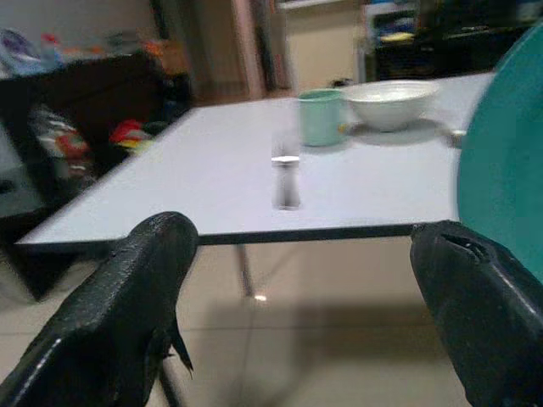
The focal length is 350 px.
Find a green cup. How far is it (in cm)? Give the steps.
Pixel: (321, 105)
Endpoints: (300, 119), (343, 116)
Apparent span = sqrt((343 - 300)^2 + (119 - 116)^2) = 43 px
Physical span: about 6.6 cm
Depth = focal length * physical span / apparent span = 350 * 6.6 / 43 = 53.7 cm
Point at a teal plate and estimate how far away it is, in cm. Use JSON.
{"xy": [501, 171], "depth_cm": 17.5}
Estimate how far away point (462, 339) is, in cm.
7.5
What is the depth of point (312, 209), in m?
0.370
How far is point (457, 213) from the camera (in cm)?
18.1
